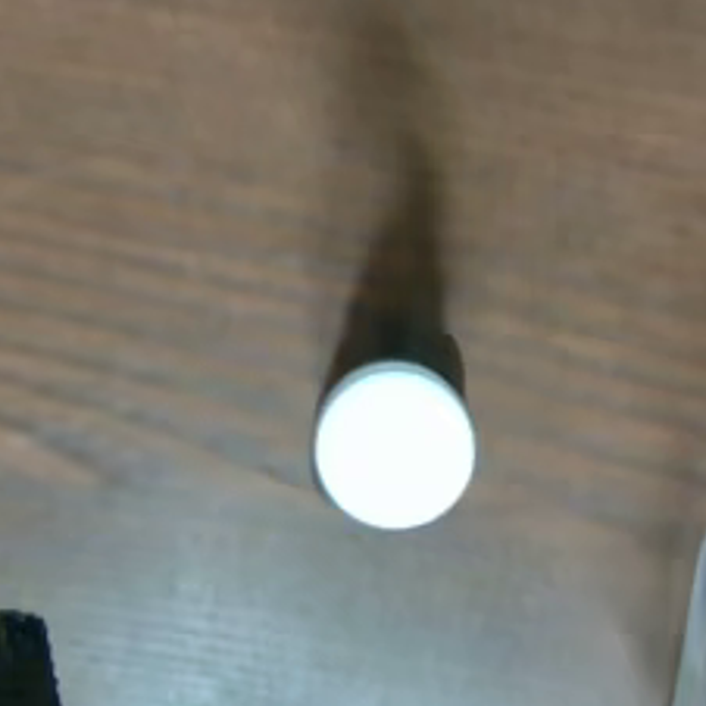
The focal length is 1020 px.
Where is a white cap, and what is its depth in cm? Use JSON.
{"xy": [392, 432], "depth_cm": 18.7}
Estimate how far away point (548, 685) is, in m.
0.301
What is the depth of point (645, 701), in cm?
30.1
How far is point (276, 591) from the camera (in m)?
0.299
